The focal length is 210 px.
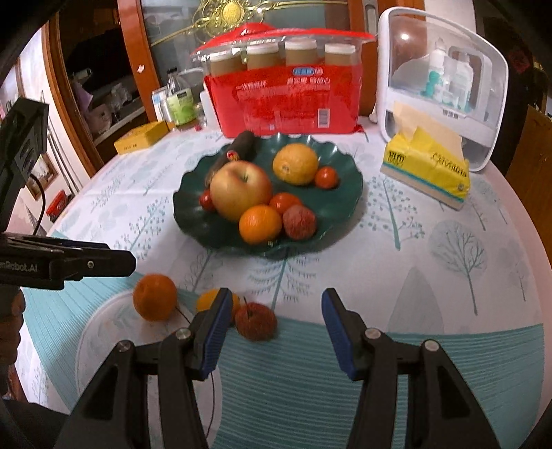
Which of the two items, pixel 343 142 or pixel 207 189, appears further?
pixel 343 142

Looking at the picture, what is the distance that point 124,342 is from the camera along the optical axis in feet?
0.21

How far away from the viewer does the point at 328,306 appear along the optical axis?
0.345 feet

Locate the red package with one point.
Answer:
(293, 100)

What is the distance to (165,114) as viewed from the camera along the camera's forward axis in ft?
1.64

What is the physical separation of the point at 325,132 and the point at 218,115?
8.61 inches

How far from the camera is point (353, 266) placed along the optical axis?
18.9cm

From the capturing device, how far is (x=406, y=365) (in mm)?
61

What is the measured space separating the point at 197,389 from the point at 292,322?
0.328ft

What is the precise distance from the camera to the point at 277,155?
0.25 m

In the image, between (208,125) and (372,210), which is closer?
(372,210)

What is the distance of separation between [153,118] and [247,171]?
705mm

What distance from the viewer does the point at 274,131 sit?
1.250 ft

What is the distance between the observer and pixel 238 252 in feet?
0.71

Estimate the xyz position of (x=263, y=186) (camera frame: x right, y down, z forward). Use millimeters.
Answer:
(-13, -50, 204)

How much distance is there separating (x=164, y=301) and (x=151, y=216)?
0.567 feet

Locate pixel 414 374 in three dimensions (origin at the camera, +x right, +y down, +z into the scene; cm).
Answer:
(5.6, 5.5, 5.8)

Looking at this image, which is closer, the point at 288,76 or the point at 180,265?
the point at 180,265

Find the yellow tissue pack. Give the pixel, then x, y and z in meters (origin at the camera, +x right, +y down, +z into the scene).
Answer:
[428,166], at (0.201, -0.094, 0.214)
